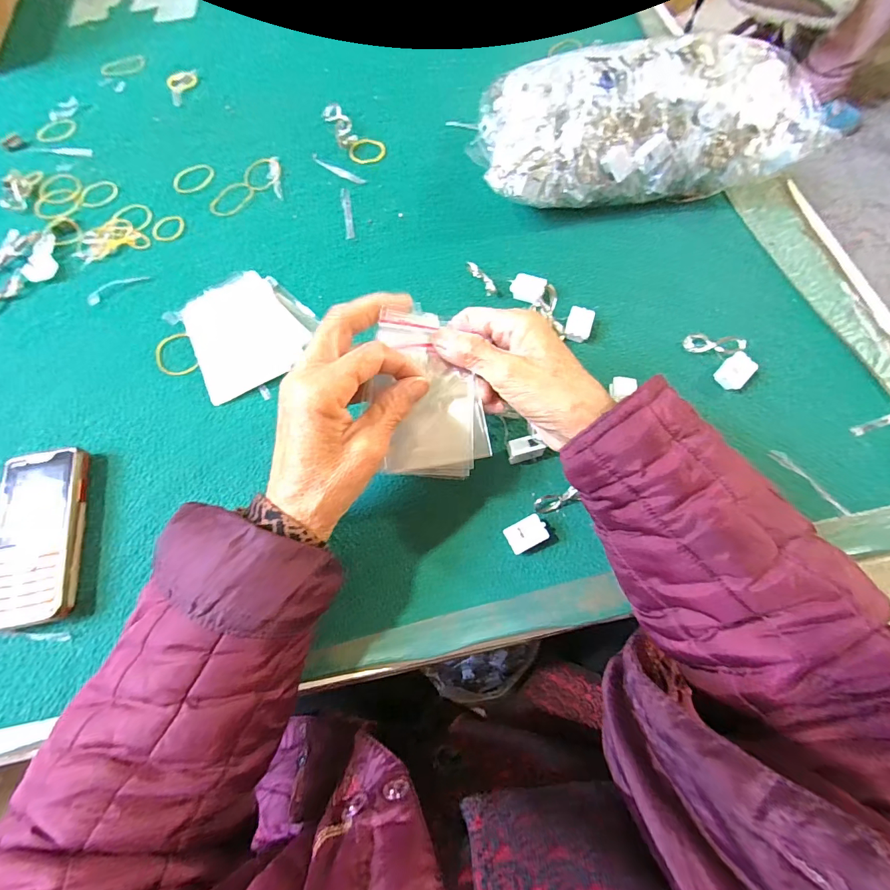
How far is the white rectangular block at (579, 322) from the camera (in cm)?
35.4
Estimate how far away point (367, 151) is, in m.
0.446
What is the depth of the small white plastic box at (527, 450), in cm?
31.4
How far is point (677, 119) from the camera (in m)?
0.337
